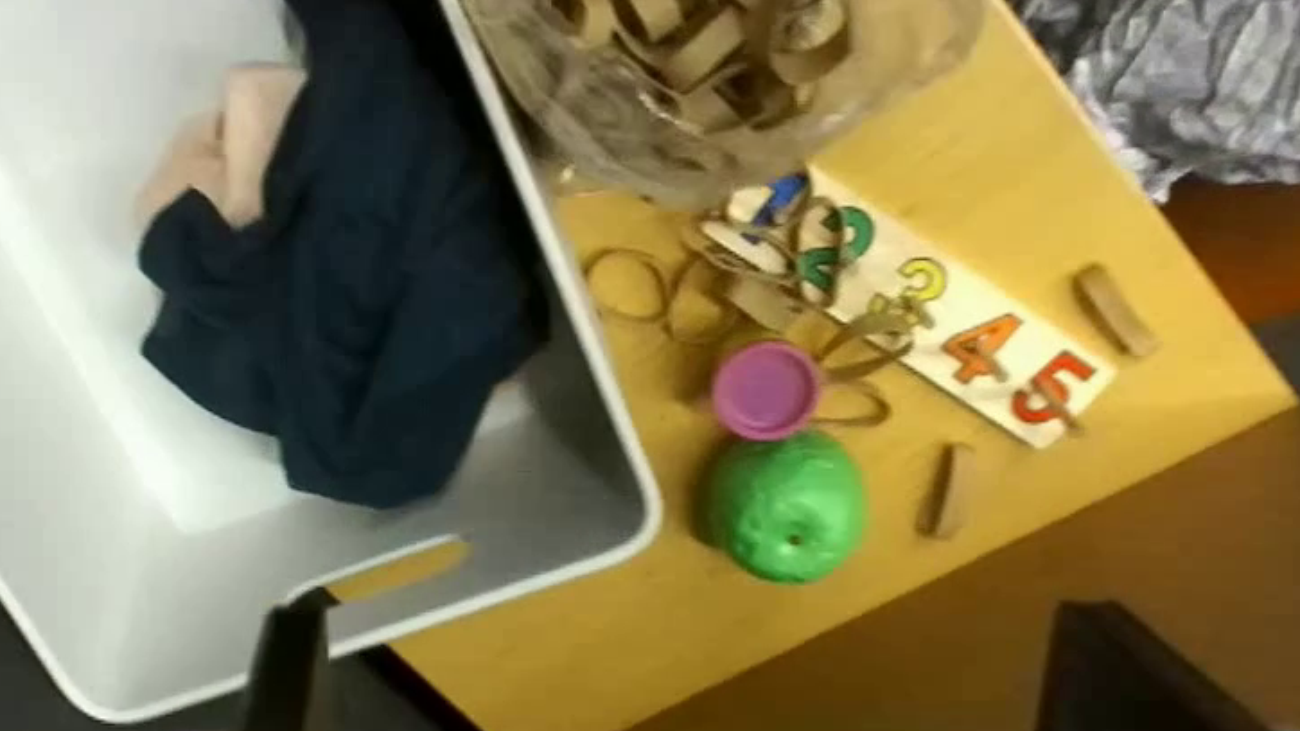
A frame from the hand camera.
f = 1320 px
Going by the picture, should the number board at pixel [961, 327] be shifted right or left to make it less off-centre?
Left
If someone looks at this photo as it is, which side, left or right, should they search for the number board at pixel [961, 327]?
Right
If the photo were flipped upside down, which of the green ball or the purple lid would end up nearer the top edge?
The green ball
